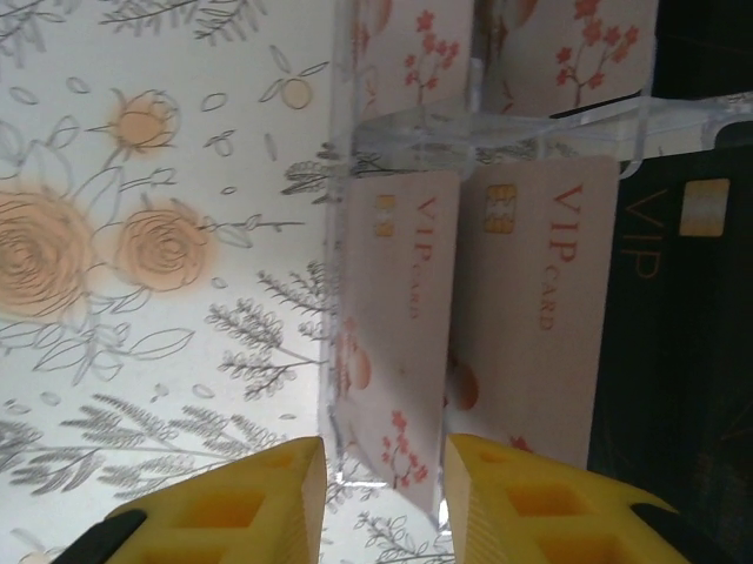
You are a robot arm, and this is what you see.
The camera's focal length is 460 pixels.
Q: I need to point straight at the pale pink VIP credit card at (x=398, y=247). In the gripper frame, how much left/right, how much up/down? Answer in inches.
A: 0.2 to the right, 1.1 up
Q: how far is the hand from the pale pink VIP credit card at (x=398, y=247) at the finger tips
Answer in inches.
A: 2.1
